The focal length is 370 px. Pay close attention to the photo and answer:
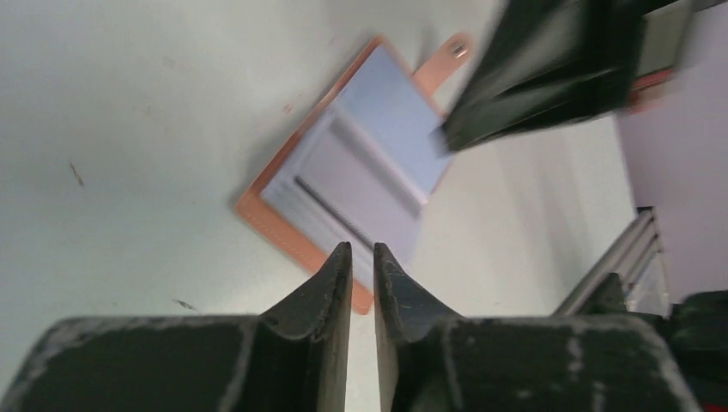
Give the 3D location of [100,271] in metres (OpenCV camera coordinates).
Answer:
(-0.109, 0.027, 0.151)

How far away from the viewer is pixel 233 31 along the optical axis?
0.640 ft

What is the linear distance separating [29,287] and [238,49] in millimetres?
141

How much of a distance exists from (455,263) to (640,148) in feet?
1.627

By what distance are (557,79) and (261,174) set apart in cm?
15.2

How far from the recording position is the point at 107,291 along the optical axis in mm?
151

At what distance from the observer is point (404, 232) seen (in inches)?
9.51

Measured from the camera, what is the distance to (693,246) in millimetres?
580

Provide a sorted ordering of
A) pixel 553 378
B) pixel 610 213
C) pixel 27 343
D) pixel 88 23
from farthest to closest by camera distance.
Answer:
pixel 610 213 → pixel 88 23 → pixel 27 343 → pixel 553 378

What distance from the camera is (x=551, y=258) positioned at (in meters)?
0.383

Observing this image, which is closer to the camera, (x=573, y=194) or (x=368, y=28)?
(x=368, y=28)

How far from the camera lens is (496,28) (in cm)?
16.9

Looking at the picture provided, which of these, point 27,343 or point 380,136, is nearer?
point 27,343

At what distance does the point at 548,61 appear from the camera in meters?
0.164

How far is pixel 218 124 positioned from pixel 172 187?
1.54 inches

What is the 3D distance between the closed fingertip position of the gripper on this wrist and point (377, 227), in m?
0.076

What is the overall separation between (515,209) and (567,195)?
0.113 m

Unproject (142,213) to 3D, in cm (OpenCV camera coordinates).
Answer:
(-9.9, 0.3, 16.2)

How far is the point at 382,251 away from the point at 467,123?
0.084 metres

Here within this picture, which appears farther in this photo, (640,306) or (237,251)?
(640,306)

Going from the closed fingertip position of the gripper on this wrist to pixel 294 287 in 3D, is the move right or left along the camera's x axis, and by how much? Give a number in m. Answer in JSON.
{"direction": "left", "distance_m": 0.038}

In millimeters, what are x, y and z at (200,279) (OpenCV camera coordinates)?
(-78, 34, 174)

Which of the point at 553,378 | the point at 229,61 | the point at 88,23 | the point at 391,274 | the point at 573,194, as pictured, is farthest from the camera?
the point at 573,194

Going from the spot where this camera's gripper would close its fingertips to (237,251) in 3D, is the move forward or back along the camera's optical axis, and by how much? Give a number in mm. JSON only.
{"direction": "forward", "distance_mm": 36}

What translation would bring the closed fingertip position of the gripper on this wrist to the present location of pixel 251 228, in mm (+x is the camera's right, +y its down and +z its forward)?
(-58, -7, 42)

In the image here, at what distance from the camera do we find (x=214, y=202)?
0.181m

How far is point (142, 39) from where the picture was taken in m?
0.168
